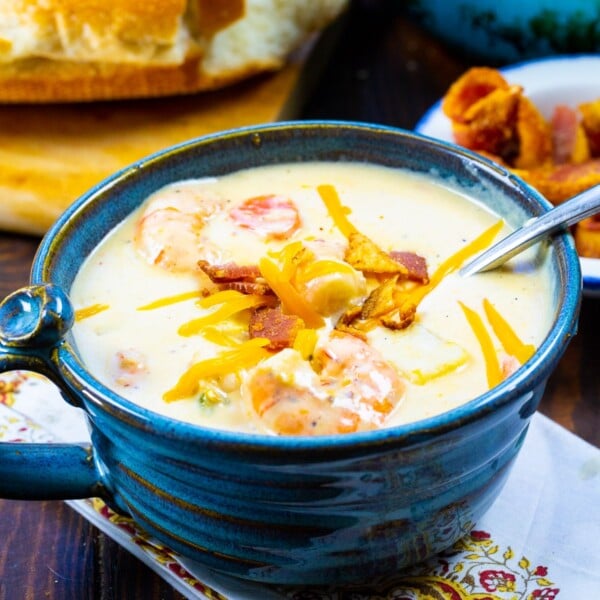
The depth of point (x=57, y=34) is 47.4 cm.
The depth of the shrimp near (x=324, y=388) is 32.1 cm.
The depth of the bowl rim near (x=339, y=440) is 28.7 cm.
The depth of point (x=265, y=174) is 40.3 cm.
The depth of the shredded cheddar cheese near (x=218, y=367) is 32.9 cm.
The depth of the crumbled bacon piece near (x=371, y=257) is 36.1 cm.
